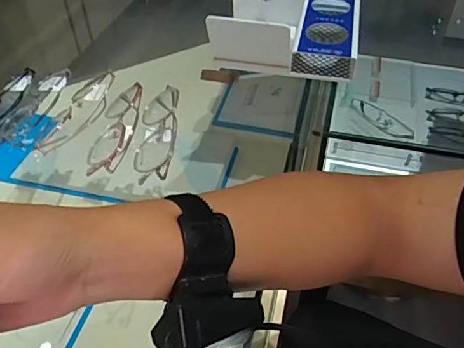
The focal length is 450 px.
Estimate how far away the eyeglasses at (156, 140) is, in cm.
50.1
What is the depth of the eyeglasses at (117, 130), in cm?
50.1
